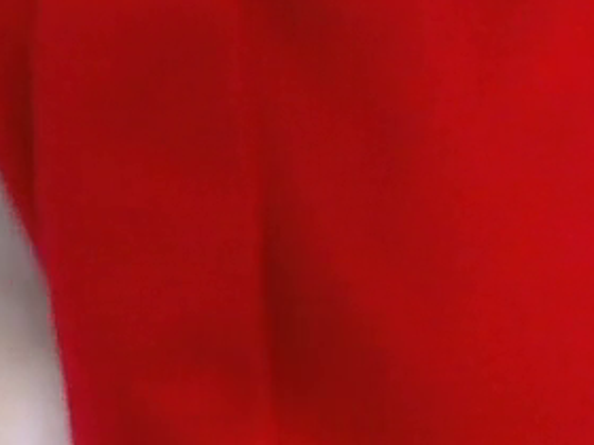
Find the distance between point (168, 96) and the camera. 0.161 metres.
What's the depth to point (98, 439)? 0.153 metres.
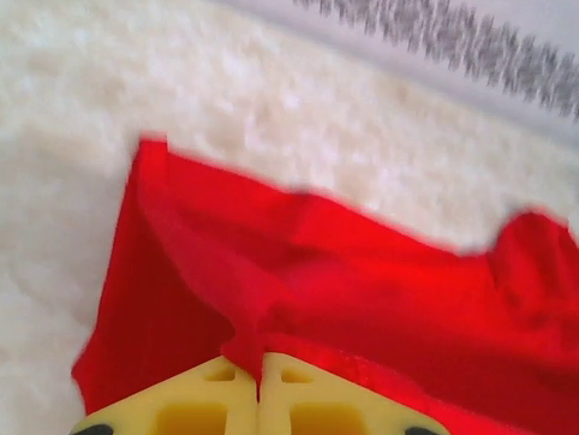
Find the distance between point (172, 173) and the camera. 0.382 metres.
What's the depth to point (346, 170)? 0.477 metres.
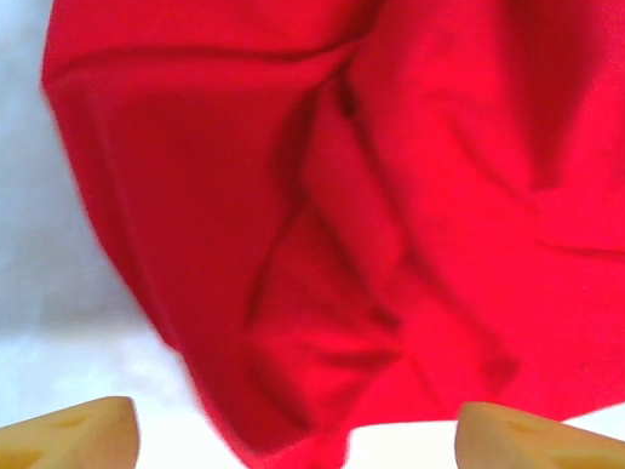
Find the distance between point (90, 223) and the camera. 0.150 metres.
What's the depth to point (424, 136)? 0.162 metres.
